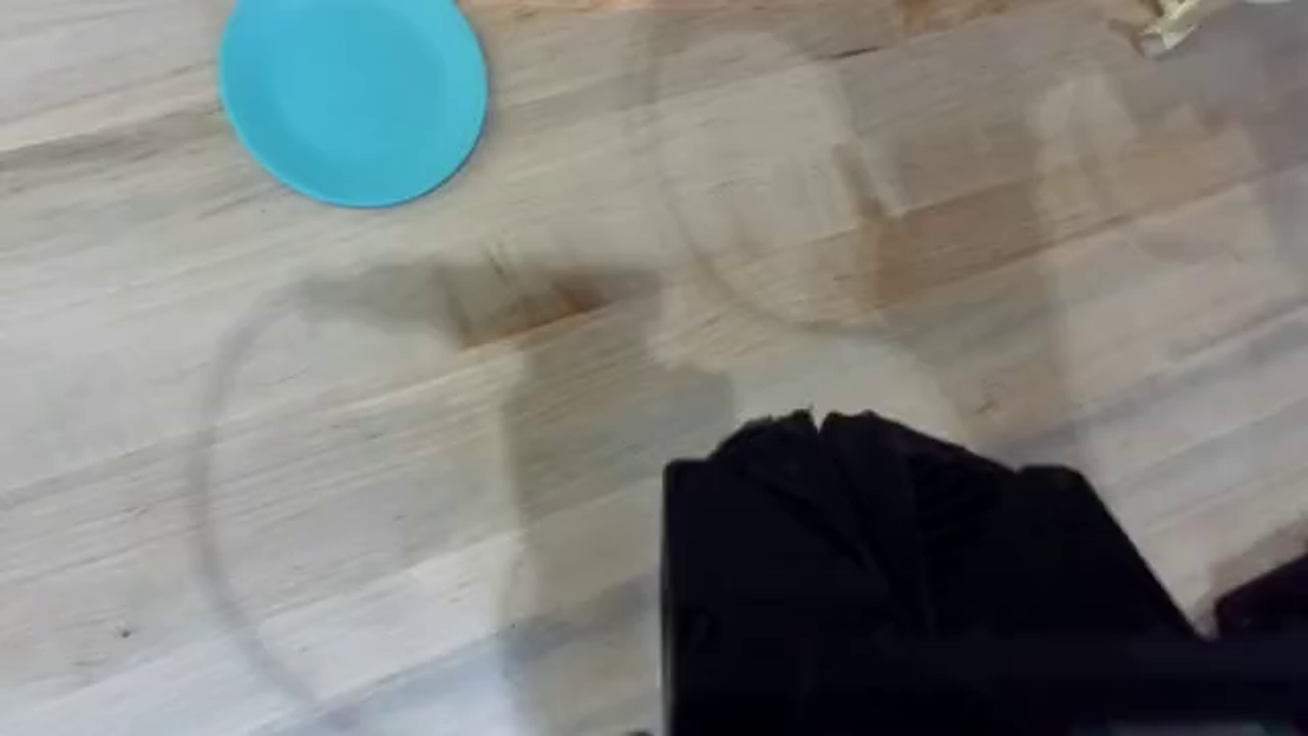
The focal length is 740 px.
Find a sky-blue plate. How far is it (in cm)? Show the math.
Pixel: (352, 97)
Edge pixels: (221, 104), (487, 104)
Size in the image = 487 - 221 = 266 px
Real size ≈ 11.5 cm
Distance from the camera = focal length × real size / size in the image = 740 × 11.5 / 266 = 32.0 cm
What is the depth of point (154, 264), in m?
0.329
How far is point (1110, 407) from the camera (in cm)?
44.7
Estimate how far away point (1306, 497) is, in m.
0.484
